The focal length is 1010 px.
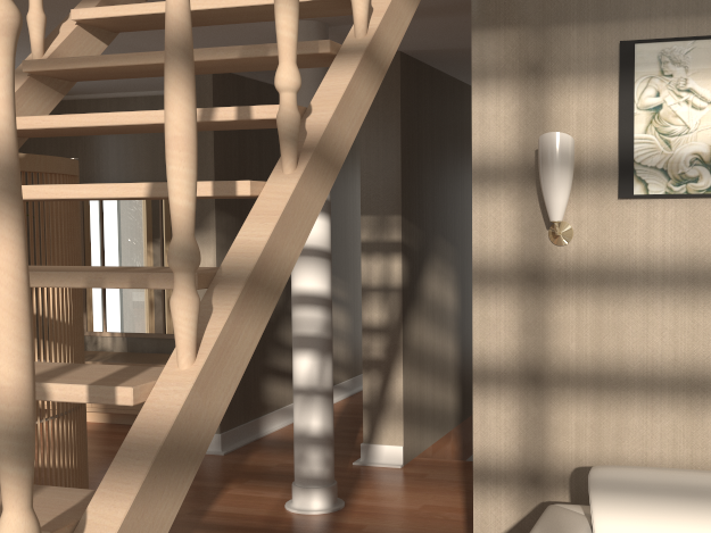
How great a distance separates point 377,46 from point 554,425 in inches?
57.5

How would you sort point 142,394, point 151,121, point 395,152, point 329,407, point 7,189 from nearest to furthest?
point 7,189, point 142,394, point 151,121, point 329,407, point 395,152

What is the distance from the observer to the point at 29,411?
129 centimetres

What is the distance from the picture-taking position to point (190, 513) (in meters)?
5.02

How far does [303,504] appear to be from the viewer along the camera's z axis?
499cm

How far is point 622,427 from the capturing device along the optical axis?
10.5ft

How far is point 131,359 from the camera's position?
7.28 m

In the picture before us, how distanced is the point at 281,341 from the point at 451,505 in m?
2.40

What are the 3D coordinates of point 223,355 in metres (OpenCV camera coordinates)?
(-0.23, 0.15, 1.74)

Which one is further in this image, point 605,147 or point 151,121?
point 605,147

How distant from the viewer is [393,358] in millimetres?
5866

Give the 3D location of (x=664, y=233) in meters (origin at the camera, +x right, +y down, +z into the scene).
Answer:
(0.97, -0.10, 3.12)

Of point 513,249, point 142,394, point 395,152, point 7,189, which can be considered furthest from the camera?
point 395,152

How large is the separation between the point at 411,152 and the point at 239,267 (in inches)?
166

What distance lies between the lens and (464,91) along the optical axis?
7103 millimetres

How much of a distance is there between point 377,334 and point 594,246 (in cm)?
281

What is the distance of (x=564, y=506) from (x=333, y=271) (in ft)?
16.8

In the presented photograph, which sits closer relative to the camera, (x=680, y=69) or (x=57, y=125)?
(x=57, y=125)

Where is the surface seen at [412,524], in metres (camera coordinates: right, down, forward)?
(0.27, 1.22, 4.74)

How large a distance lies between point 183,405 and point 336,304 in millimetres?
6452

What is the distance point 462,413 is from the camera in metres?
7.11

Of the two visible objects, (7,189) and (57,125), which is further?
(57,125)

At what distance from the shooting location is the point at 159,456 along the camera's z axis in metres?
1.56
